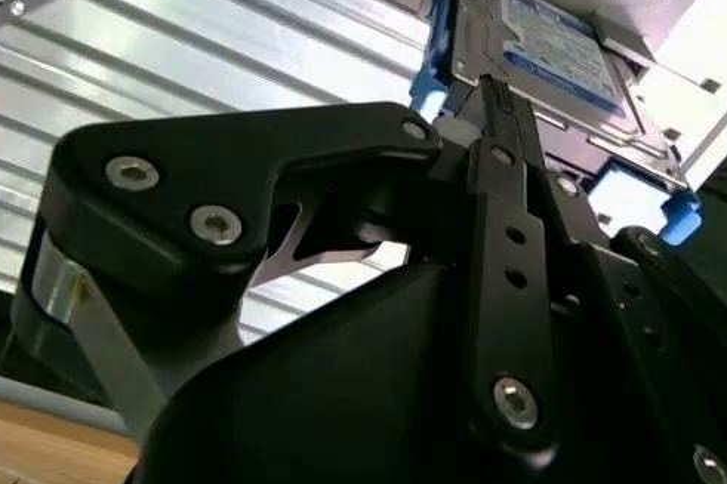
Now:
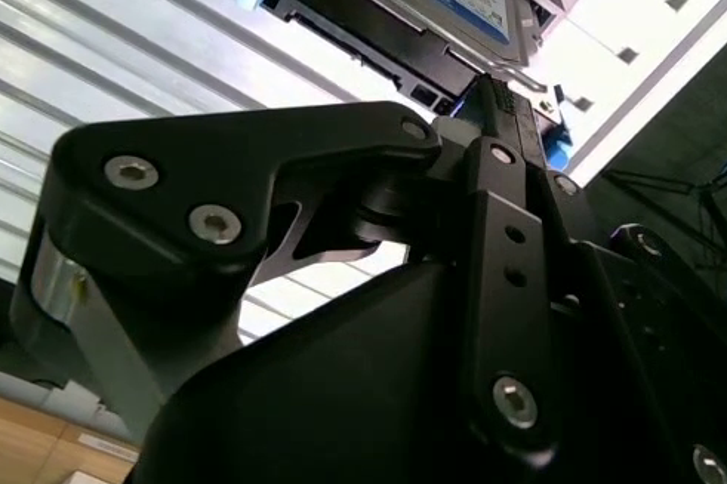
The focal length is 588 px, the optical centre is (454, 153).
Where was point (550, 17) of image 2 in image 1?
[643, 69]
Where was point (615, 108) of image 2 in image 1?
[703, 137]
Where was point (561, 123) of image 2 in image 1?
[687, 186]
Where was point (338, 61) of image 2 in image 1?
hidden
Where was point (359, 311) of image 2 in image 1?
on the gripper
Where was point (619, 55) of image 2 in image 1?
[702, 86]
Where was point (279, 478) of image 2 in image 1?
on the gripper
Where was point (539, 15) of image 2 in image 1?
[634, 70]
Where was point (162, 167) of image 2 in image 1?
on the gripper
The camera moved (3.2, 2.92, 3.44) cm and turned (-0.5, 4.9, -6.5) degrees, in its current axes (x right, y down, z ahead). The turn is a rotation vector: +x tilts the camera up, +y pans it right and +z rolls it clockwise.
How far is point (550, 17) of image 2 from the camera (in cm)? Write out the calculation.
Match in image 1: (643, 69)
Lens distortion: small
With the camera's turn undone = (643, 69) rotated by (0.5, -4.9, 6.5) degrees = (597, 84)
Shift in y = 84 - 17 = 67 px
Pixels from centre = 84 - 153 = -69 px
Depth = (focal length * move down - pixels from centre * move ahead) / shift = (588 * 2.92 - (-69) * 3.44) / 67 = (1716.96 - (-237.36)) / 67 = 1954.32 / 67 = 29.2 cm
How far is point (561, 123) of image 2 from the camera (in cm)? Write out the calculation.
Match in image 1: (687, 186)
Lens distortion: small
With the camera's turn undone = (687, 186) rotated by (0.5, -4.9, 6.5) degrees = (626, 203)
Shift in y = 203 - 123 = 80 px
Pixels from centre = 203 - 153 = 50 px
Depth = (focal length * move down - pixels from centre * move ahead) / shift = (588 * 2.92 - 50 * 3.44) / 80 = (1716.96 - 172) / 80 = 1544.96 / 80 = 19.3 cm
